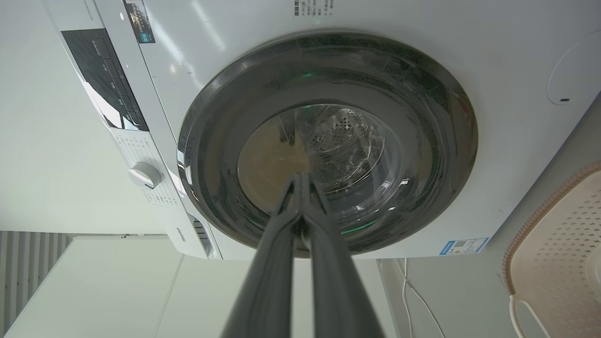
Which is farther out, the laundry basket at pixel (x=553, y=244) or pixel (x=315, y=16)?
The laundry basket at pixel (x=553, y=244)
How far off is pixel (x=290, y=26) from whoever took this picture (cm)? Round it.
Roughly 29 centimeters
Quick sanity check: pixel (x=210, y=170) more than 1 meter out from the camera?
No
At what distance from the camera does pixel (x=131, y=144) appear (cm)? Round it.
Roughly 45 centimeters
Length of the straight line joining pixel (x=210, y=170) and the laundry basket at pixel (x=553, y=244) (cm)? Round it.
Roughly 59 centimeters
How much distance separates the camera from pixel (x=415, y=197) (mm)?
Roughly 451 millimeters
